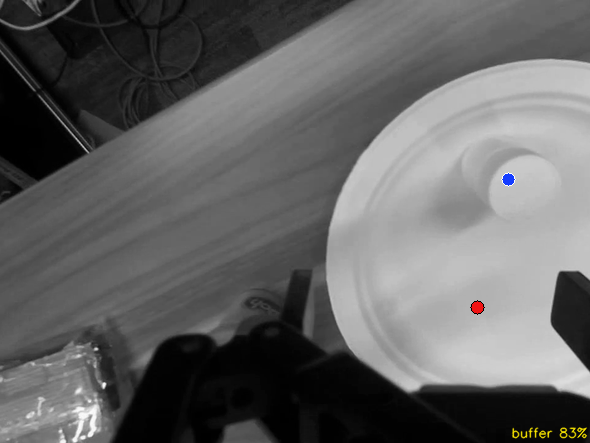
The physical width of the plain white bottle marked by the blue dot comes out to 1.2 in.
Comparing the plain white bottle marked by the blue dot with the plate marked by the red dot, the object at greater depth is the plate.
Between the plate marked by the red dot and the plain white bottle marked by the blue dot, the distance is 4.4 in.
